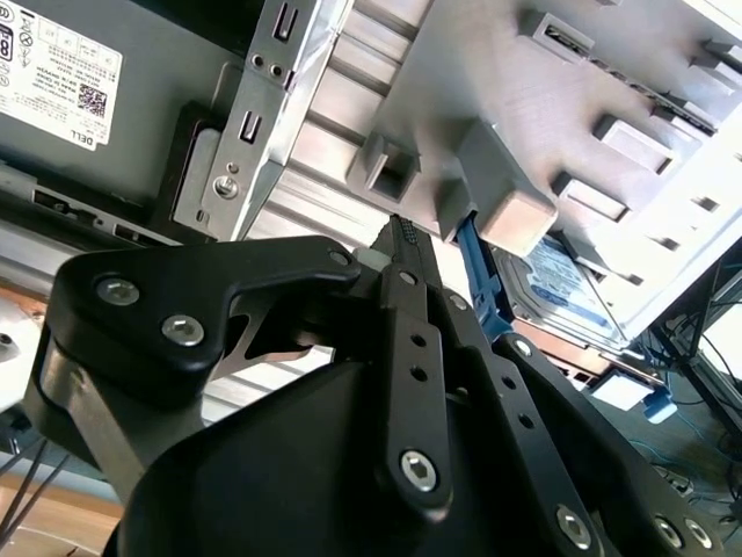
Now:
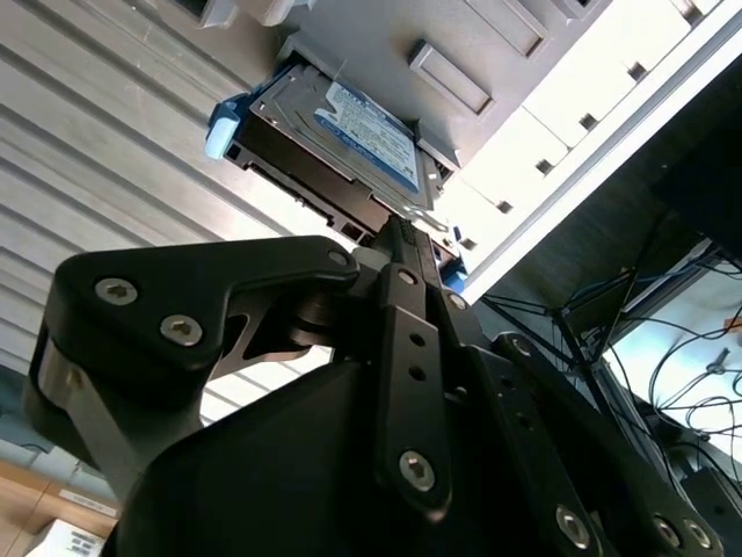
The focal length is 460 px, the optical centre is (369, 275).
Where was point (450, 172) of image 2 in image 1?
[603, 276]
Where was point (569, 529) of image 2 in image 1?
on the gripper
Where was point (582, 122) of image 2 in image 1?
[702, 204]
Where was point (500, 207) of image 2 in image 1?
[631, 279]
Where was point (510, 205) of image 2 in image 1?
[640, 278]
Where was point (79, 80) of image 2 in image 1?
hidden
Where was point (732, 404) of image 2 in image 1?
out of view
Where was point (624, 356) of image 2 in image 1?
[718, 342]
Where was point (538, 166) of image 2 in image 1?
[664, 243]
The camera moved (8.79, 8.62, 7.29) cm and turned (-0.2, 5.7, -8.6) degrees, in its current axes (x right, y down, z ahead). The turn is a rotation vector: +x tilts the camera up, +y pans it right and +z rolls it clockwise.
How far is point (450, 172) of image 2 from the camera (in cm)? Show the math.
Match in image 1: (603, 276)
Lens distortion: small
Without the rotation = (603, 276) rotated by (0.2, -5.7, 8.6) degrees = (546, 305)
Shift in y = 305 - 172 = 133 px
Pixels from centre = 305 - 275 = 30 px
Depth = (focal length × move down - pixels from centre × move ahead) / shift = (460 × 8.62 - 30 × 7.29) / 133 = (3965.2 - 218.7) / 133 = 3746.5 / 133 = 28.2 cm
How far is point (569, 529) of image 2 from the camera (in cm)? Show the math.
Match in image 1: it moves with the camera, so can't triangulate
Depth ≈ 6.3 cm
